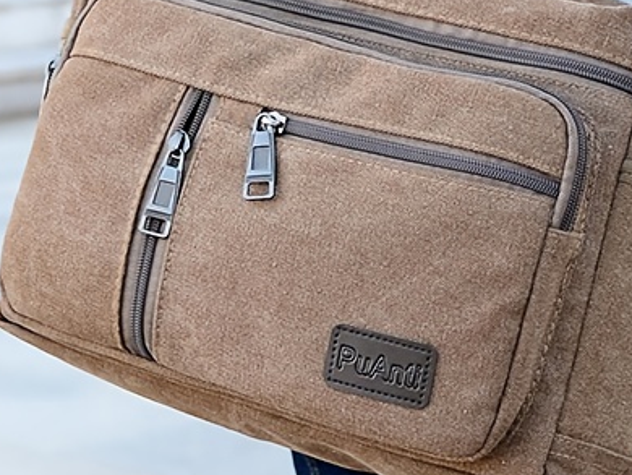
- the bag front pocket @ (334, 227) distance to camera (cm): 145
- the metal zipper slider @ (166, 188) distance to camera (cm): 149
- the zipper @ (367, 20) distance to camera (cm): 150
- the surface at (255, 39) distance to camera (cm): 150
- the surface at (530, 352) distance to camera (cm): 142
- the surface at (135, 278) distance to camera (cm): 149
